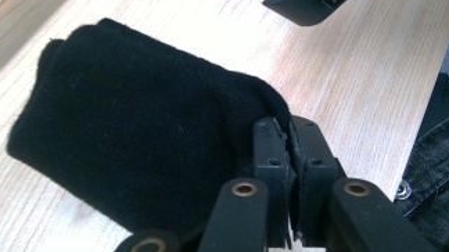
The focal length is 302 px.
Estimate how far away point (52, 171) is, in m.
0.096
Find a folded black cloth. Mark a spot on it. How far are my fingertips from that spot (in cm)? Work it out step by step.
Where the fingertips would meet: pixel (278, 144), depth ≈ 11.4 cm
Folded black cloth: pixel (139, 139), depth ≈ 9.4 cm
Forward = object depth − fingertip depth = 9.4 − 11.4 = -2.0 cm
Right of the fingertips ≈ -4.5 cm
Down from the fingertips ≈ -0.3 cm
Total distance = √(forward² + right² + down²) = √((-2.0)² + (-4.5)² + (-0.3)²) = 4.9 cm
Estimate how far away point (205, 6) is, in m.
0.169
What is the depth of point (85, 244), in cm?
13.1
